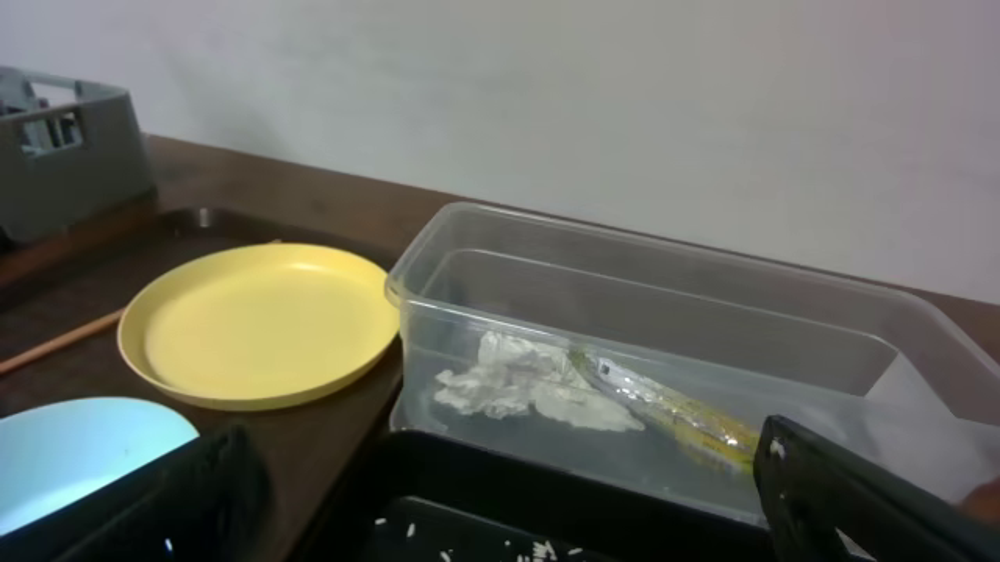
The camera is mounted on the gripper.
What's the horizontal offset of the black tray near x=480, y=500 from the tool tip in this view (cm)? -> 0.8 centimeters left
What's the horizontal offset of the light-blue bowl near x=78, y=442 from the tool tip in this view (cm)? -> 19.6 centimeters left
What's the horizontal offset of the yellow plate near x=255, y=330 from the tool tip in this view (cm)? -> 17.3 centimeters left
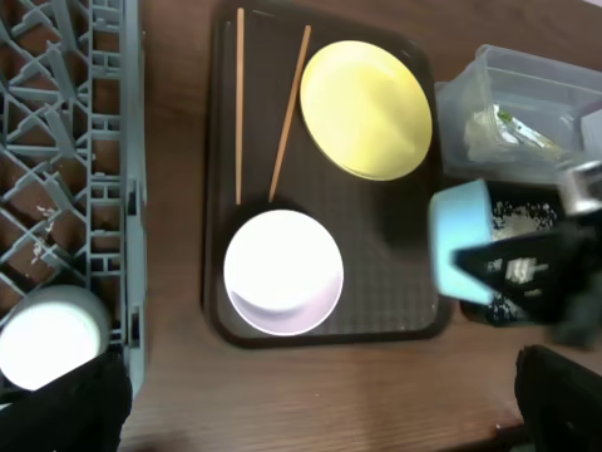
What's the horizontal offset of the white bowl near x=284, y=269 from the tool tip in this view (cm)? -> 3.4 centimeters left
What's the horizontal offset of the light-blue bowl near x=459, y=211 from the tool tip in this view (cm)? -> 12.4 centimeters right
